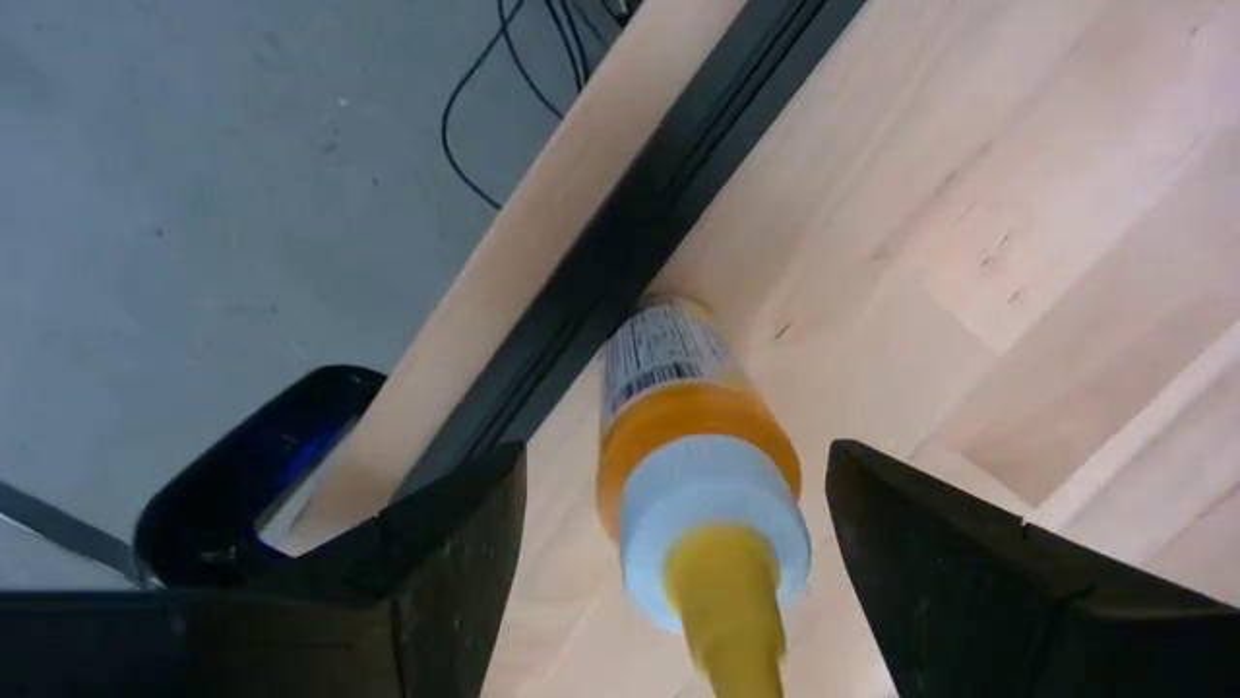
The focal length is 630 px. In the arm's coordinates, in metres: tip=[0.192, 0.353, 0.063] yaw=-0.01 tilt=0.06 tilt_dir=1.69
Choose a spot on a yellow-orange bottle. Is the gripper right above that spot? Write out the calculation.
Yellow-orange bottle: pixel (700, 468)
Where the gripper would land: (683, 464)
Gap right in the image: about 0.000 m
Gap up in the image: about 0.010 m
Image right, in the arm's axes = (cos(yaw), sin(yaw)) = (cos(-0.01), sin(-0.01)) = (1.000, -0.010)
Image up, in the arm's axes = (-sin(yaw), cos(yaw)) = (0.010, 1.000)
Move = gap right * image right + gap up * image up = 0.000 * (1.000, -0.010) + 0.010 * (0.010, 1.000) = (0.000, 0.010) m
Target = tip + move = (0.192, 0.353) + (0.000, 0.010) = (0.192, 0.363) m
Distance to move = sqrt(0.000^2 + 0.010^2) = 0.010 m
Lined up (within 0.02 m)? 0.010 < 0.02, so yes
